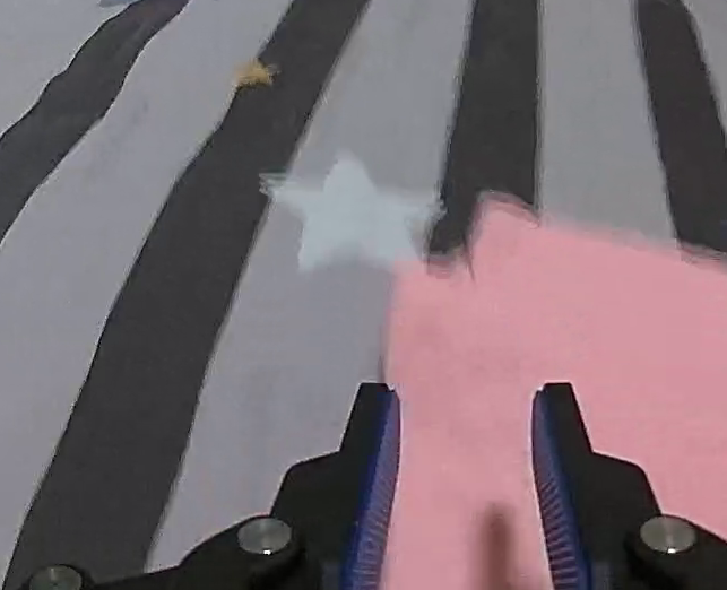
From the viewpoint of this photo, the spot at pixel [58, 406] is 214 millimeters away.
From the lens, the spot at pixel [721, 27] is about 371 millimeters away.
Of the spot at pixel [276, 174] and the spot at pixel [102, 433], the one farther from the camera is the spot at pixel [276, 174].
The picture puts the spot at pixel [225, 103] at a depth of 301 millimeters.
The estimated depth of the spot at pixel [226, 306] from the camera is 238 millimeters.
